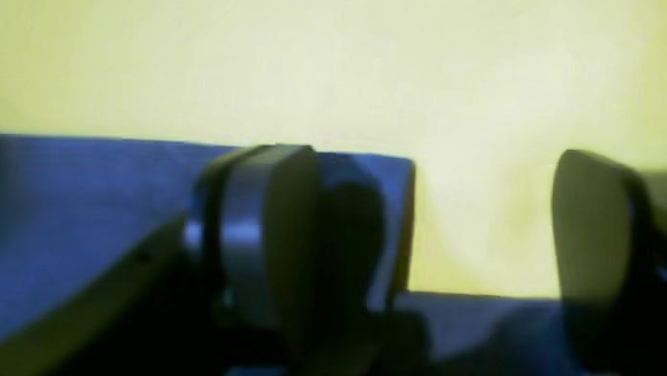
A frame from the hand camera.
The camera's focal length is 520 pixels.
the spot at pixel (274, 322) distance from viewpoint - 89 millimeters
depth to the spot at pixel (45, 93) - 154 millimeters
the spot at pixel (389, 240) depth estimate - 122 millimeters
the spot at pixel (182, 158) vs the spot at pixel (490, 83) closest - The spot at pixel (490, 83)
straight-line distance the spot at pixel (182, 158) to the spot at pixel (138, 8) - 40 millimeters
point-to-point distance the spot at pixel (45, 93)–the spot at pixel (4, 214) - 33 millimeters
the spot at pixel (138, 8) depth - 145 millimeters
